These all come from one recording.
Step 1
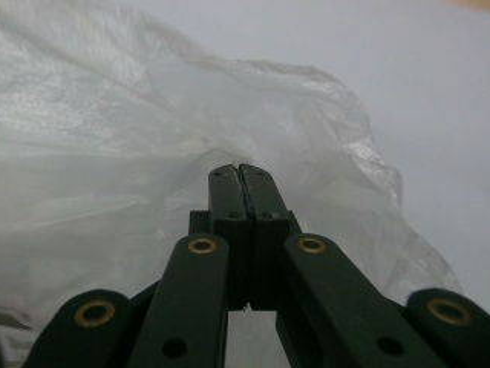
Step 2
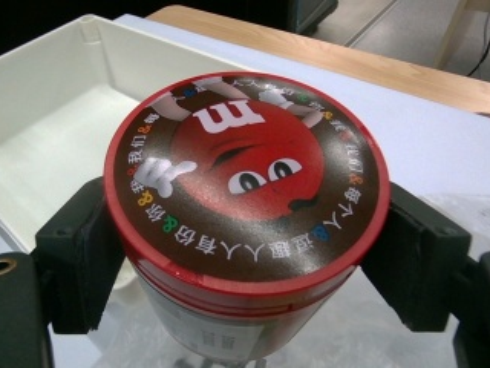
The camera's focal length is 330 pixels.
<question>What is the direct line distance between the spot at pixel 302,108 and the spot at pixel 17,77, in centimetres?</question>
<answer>35.4 cm</answer>
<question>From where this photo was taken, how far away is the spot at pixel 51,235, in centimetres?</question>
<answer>6.2 cm</answer>
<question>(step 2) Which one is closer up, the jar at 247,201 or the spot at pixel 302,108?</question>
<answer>the jar at 247,201</answer>
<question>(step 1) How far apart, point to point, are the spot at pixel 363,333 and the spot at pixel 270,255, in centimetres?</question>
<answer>3.1 cm</answer>
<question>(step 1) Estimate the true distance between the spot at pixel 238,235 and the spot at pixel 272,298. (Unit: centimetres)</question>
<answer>1.8 cm</answer>
